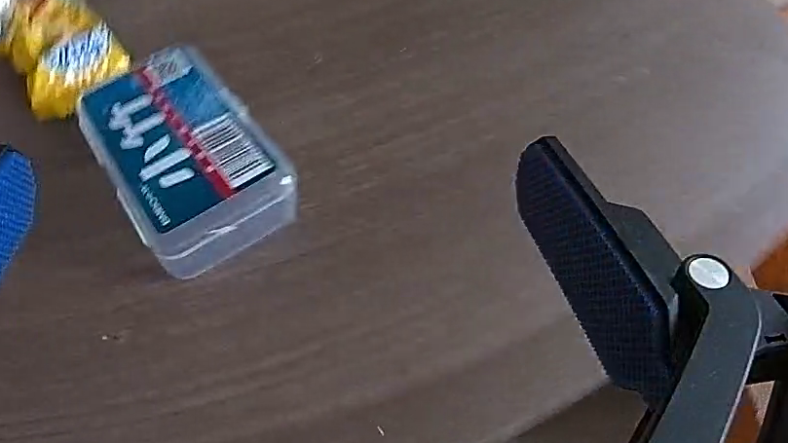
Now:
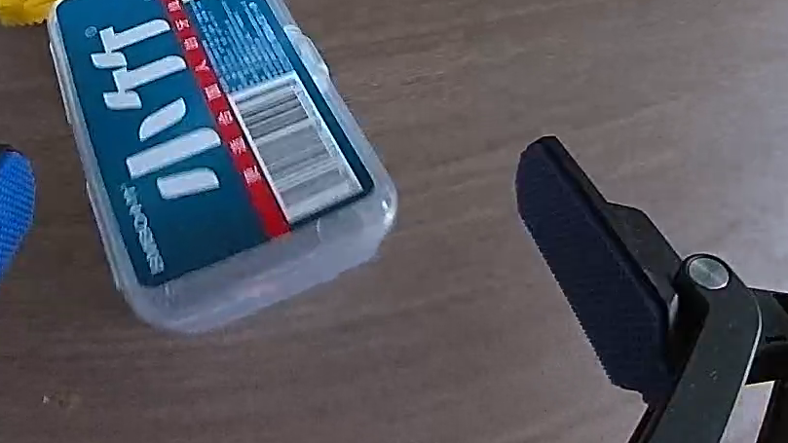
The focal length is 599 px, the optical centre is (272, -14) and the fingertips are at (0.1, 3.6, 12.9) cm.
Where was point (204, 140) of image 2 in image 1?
[182, 155]
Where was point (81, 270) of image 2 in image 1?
[119, 256]
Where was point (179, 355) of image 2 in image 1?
[188, 292]
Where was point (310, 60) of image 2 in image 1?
[237, 106]
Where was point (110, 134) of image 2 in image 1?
[128, 161]
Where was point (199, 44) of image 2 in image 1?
[171, 106]
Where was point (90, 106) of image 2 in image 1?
[113, 149]
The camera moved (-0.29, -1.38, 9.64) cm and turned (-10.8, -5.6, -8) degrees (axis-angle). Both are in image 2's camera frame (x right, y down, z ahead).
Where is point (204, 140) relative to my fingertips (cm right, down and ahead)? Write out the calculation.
Same point in image 1: (182, 155)
Lens distortion: small
Corrected for the turn = (182, 155) rotated by (10.8, 5.6, 8) degrees = (229, 28)
Disparity in y = 28 − 140 = -112 px
Pixels from centre = 28 − (-14) = 42 px
Depth = (focal length × move down − pixels from centre × move ahead) / disparity = (599 × (-1.38) − 42 × 9.64) / (-112) = (-826.62 − 404.88) / (-112) = -1231.5 / (-112) = 11.0 cm
Right of the camera = (x − centre x) × depth / focal length = (204 − 272) × 11.0 / 599 = -1.2 cm
Down from the camera = (y − centre y) × depth / focal length = (140 − (-14)) × 11.0 / 599 = 2.8 cm
Offset = (right, down, depth) − fingertips = (-1.2, 2.8, 11.0) − (0.1, 3.6, 12.9) = (-1.3, -0.8, -1.9) cm
Would closing now pinch that exact spot? maybe
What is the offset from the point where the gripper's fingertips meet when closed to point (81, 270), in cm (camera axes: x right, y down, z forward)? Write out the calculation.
Same point in image 1: (119, 256)
Lens distortion: significant, but it mostly cancels in the depth
Corrected for the turn = (119, 256) rotated by (10.8, 5.6, 8) degrees = (162, 108)
Disparity in y = 108 − 270 = -162 px
Pixels from centre = 108 − (-14) = 122 px
Depth = (focal length × move down − pixels from centre × move ahead) / disparity = (599 × (-1.38) − 122 × 9.64) / (-162) = (-826.62 − 1176.08) / (-162) = -2002.7 / (-162) = 12.4 cm
Right of the camera ≈ -4.5 cm
Down from the camera ≈ 6.7 cm
Offset = (right, down, depth) − fingertips = (-4.5, 6.7, 12.4) − (0.1, 3.6, 12.9) = (-4.6, 3.1, -0.5) cm
Would closing now pinch that exact spot? no
